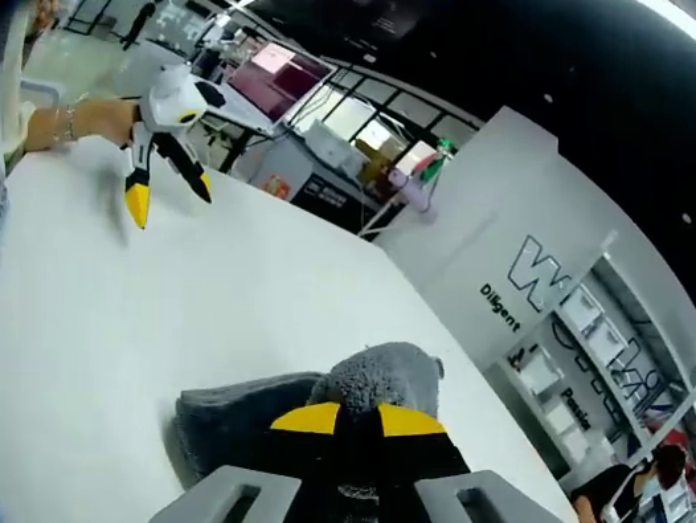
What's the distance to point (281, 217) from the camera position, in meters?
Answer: 0.647 m
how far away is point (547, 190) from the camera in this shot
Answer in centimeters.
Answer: 214.1 cm
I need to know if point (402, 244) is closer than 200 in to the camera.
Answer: yes
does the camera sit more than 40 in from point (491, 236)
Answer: yes
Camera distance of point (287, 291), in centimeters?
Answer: 42.8 cm
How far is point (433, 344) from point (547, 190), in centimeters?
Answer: 239.2 cm
